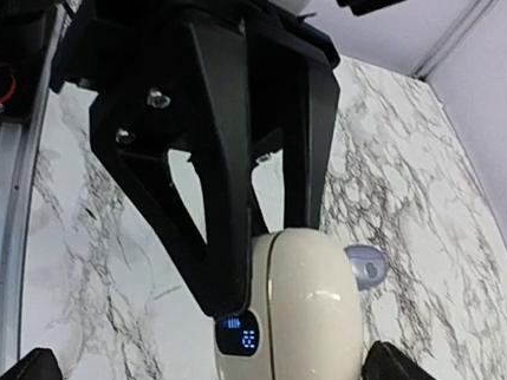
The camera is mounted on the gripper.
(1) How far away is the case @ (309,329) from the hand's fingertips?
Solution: My estimate: 26 mm.
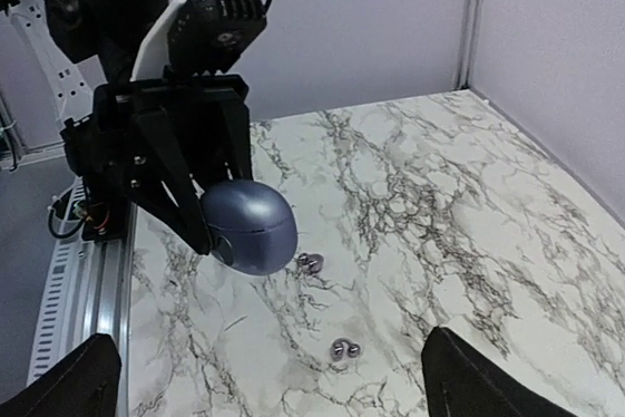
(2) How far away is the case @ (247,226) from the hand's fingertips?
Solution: My estimate: 80 mm.
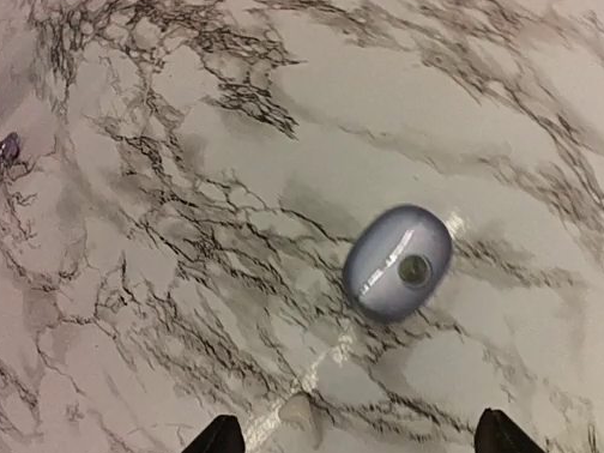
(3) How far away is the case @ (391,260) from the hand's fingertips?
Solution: My estimate: 117 mm.
